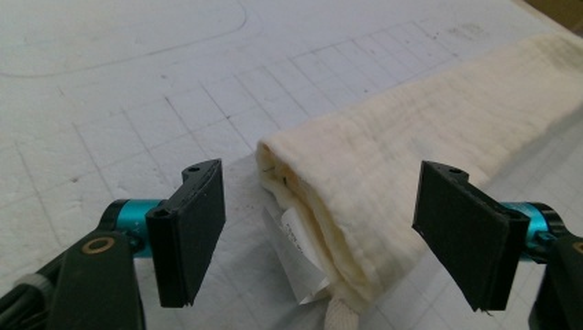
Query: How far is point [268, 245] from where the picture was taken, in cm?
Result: 11.4 cm
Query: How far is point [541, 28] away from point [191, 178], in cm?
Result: 42.4 cm
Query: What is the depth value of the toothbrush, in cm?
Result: This image doesn't seem to have a toothbrush in it.
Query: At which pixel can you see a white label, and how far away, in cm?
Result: [299, 259], 9.6 cm
